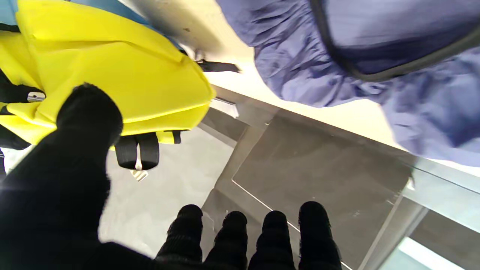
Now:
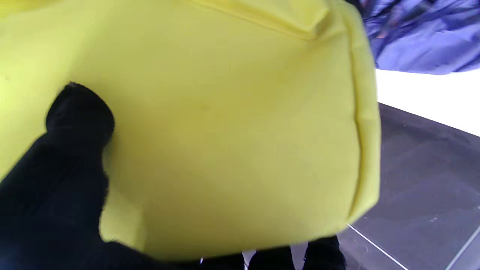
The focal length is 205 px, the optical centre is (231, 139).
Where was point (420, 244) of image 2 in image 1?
[349, 235]
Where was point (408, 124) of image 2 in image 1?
[334, 134]
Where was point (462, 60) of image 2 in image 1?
[326, 99]
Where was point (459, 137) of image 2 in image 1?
[371, 143]
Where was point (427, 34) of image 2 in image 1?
[303, 79]
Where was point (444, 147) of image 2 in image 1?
[361, 151]
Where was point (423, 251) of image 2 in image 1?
[351, 241]
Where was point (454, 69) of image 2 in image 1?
[324, 105]
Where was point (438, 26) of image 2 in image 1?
[307, 75]
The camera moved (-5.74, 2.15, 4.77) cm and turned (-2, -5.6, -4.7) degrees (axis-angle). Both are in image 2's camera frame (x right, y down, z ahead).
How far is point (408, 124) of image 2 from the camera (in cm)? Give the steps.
In image 1: (334, 134)
Lens distortion: small
With the camera's turn undone = (334, 134) rotated by (2, 5.6, 4.7) degrees = (361, 136)
Disparity in x = 361 − 408 = -47 px
Pixels from centre = 361 − 231 = 130 px
Depth = (focal length × move right − pixels from centre × move ahead) / disparity = (205 × (-5.74) − 130 × 4.77) / (-47) = (-1176.7 − 620.1) / (-47) = -1796.8 / (-47) = 38.2 cm
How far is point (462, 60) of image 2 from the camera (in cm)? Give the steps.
In image 1: (326, 99)
Lens distortion: too large to triangulate
Depth by eye ≈ 16.0 cm
